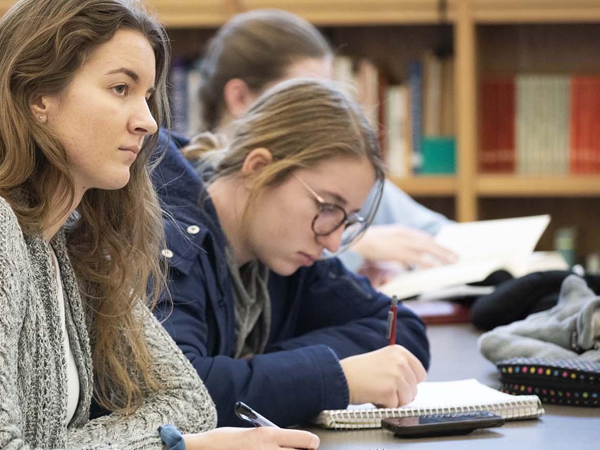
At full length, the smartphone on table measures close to 15 centimetres.
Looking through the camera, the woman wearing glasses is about 213 centimetres away.
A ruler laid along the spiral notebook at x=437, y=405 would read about 29 centimetres.
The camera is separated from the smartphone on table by 177 centimetres.
